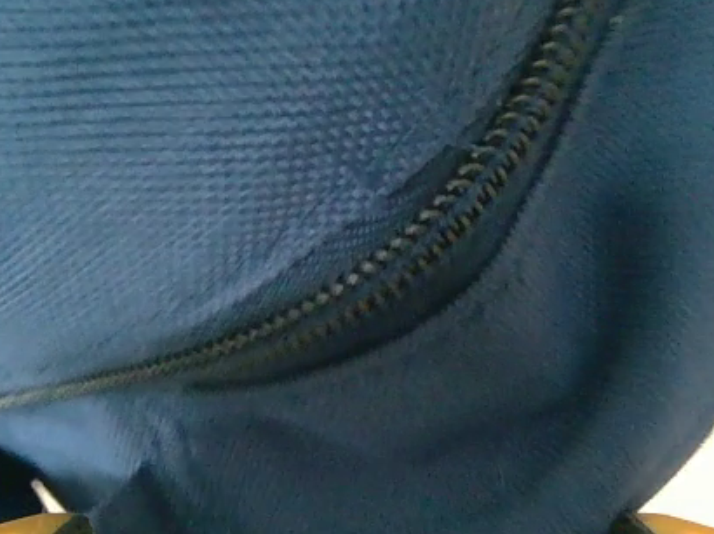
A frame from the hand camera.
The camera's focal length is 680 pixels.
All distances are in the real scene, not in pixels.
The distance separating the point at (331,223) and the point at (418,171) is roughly 10 millimetres.
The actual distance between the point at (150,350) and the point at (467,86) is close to 43 millimetres.
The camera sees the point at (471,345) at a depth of 78 millimetres.
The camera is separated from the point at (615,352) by 82 millimetres.
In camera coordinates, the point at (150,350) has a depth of 74 millimetres.
